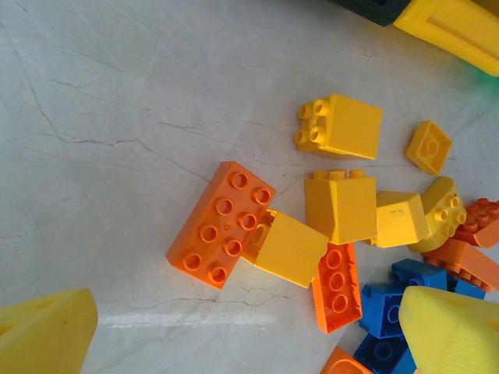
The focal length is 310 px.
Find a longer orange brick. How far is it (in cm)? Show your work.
Position in the image: (456, 256)
Endpoints: (457, 277), (472, 246)
Size in the image = √((472 − 457)² + (277 − 246)²) = 34 px
Actual size ≈ 2.7 cm
Distance from the camera = focal length × actual size ÷ size in the image = 310 × 2.7 ÷ 34 = 24.6 cm
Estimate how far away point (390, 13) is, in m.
0.183
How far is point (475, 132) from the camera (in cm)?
27.7
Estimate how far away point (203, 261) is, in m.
0.159
